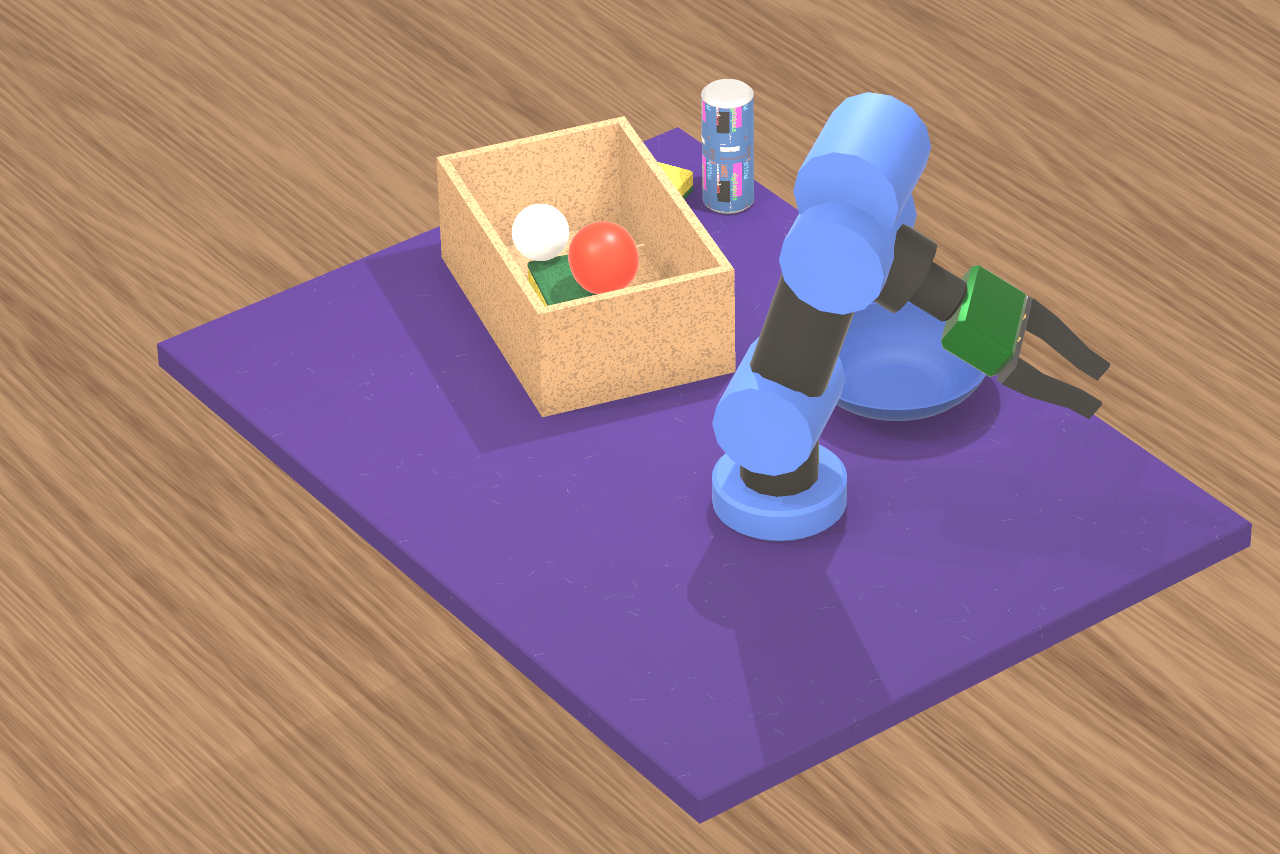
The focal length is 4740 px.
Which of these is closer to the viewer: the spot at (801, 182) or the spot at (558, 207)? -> the spot at (801, 182)
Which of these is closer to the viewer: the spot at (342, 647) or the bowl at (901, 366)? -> the bowl at (901, 366)
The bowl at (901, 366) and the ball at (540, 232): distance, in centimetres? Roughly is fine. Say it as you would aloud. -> thirty-eight centimetres
